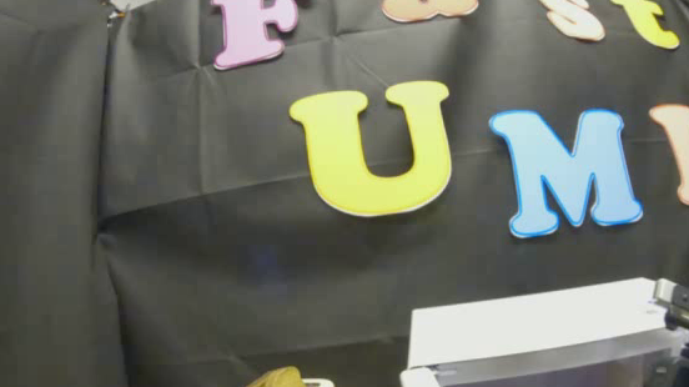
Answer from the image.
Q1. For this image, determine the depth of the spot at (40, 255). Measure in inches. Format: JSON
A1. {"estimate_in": 24.0}

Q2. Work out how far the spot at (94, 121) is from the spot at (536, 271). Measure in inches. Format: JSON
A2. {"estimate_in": 43.2}

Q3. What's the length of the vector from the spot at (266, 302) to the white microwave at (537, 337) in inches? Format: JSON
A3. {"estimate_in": 21.4}

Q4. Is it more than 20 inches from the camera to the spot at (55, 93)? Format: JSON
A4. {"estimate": true}

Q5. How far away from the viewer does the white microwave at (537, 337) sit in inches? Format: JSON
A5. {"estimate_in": 14.8}

